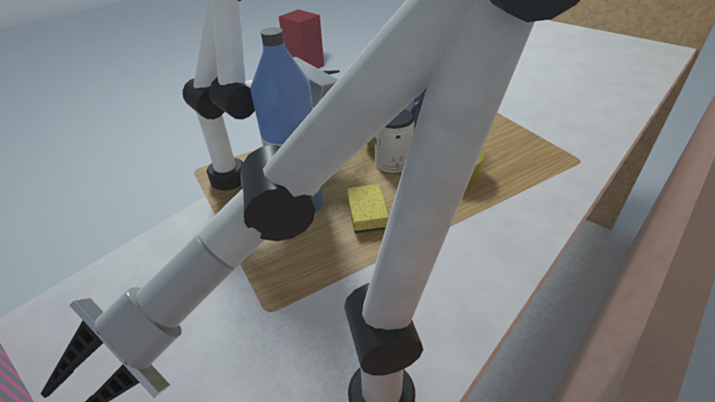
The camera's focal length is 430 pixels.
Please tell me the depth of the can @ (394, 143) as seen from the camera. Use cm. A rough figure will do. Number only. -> 79
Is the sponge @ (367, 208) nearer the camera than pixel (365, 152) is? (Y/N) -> Y
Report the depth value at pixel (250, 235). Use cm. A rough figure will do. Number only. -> 36
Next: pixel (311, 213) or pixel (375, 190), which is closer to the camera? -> pixel (311, 213)
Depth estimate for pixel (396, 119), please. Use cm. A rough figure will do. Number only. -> 79
